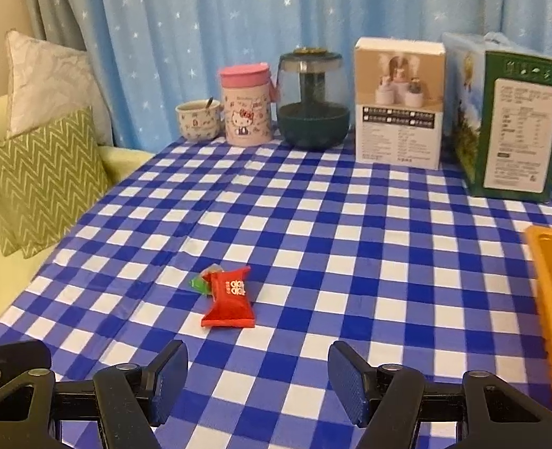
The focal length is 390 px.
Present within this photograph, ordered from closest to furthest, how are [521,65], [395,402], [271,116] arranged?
[395,402] < [521,65] < [271,116]

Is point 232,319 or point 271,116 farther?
point 271,116

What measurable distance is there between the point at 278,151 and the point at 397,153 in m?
0.201

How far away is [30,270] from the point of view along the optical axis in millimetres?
994

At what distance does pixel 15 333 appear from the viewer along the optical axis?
0.341 meters

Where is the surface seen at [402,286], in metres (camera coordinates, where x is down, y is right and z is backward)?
(0.058, 0.123, -0.368)

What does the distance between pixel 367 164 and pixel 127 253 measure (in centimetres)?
37.2

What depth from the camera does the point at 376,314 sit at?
1.118 feet

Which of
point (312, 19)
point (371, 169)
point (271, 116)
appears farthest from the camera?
point (312, 19)

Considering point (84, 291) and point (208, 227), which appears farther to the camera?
point (208, 227)

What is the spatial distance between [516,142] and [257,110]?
422 mm

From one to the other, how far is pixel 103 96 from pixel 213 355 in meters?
1.250

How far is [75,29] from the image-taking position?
1.260 m

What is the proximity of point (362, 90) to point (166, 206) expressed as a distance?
32.6 cm

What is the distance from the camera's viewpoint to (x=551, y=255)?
31.5 centimetres

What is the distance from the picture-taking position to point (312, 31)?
0.842 m

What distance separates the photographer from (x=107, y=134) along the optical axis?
1.314 metres

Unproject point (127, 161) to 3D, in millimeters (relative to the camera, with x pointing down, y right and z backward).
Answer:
(-209, -480, -1223)

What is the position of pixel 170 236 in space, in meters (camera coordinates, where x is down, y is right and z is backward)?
(0.014, -0.127, -0.468)

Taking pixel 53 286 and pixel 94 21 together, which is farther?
pixel 94 21

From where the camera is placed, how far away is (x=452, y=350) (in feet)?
0.972

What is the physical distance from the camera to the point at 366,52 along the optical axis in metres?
0.523

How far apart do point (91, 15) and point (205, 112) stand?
833 millimetres
